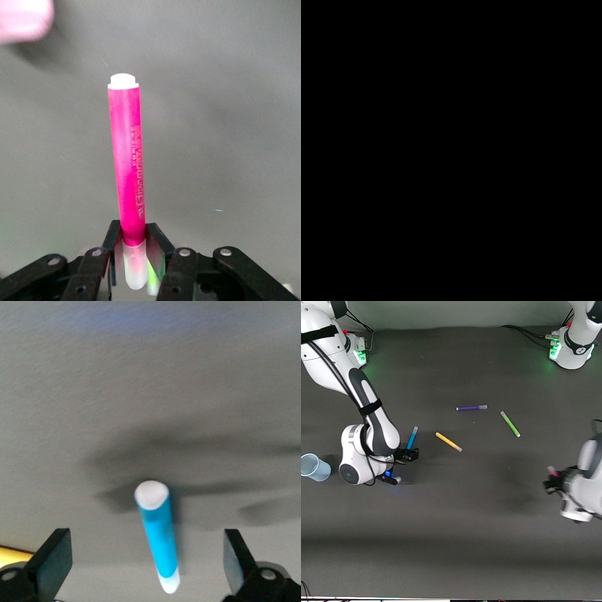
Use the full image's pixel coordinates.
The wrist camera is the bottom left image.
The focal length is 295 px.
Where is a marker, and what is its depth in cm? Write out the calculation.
Location: (159, 535)
Edge pixels: (148, 540), (175, 532)
Apparent span = sqrt((175 - 148)^2 + (540 - 532)^2) = 28 px
Real span: about 1.5 cm
Distance from the camera = focal length * real span / apparent span = 295 * 1.5 / 28 = 15.8 cm
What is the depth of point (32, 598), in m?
0.091
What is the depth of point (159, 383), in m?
0.099
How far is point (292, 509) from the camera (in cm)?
14.3
